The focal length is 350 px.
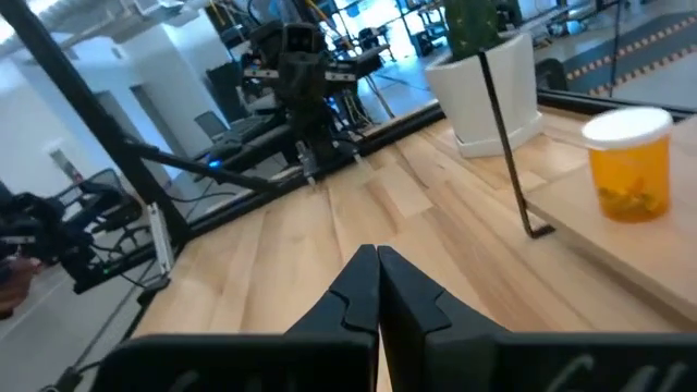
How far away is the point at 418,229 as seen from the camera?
1.395ft

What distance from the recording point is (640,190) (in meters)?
0.223

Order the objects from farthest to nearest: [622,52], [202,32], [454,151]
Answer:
[202,32], [622,52], [454,151]

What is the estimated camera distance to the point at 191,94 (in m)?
4.798

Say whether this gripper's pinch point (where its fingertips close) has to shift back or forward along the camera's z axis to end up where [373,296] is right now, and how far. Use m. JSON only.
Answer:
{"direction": "back", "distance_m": 0.038}

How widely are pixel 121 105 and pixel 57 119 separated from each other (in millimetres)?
996

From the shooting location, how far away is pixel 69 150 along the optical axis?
355.7 cm

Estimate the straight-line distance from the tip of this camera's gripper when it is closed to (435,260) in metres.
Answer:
0.271

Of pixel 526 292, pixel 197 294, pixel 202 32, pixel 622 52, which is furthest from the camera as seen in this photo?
pixel 202 32

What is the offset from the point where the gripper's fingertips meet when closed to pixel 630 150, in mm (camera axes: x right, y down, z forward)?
(162, -48, 102)

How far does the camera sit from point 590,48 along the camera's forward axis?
9.926 feet

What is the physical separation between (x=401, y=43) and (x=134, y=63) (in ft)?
11.249

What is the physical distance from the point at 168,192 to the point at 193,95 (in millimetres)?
4551

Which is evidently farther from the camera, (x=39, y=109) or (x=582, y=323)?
(x=39, y=109)

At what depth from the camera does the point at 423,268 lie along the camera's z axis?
361mm

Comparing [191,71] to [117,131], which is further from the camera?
[191,71]

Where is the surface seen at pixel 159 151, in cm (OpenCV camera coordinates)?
(-37.4, -9.5, 70.6)

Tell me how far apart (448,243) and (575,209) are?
5.20 inches

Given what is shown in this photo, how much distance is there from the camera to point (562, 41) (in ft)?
11.750

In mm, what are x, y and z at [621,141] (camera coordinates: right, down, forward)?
(167, -35, 210)

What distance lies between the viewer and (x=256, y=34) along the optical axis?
22.25 inches

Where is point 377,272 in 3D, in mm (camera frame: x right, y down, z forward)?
(8, 18, 84)

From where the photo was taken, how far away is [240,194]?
2.728ft

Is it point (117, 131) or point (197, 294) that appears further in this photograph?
point (117, 131)

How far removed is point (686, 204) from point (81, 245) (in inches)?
38.33

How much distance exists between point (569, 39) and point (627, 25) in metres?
0.519

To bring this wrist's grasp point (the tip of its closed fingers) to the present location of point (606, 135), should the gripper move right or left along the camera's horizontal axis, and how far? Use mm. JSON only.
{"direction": "right", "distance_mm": 154}
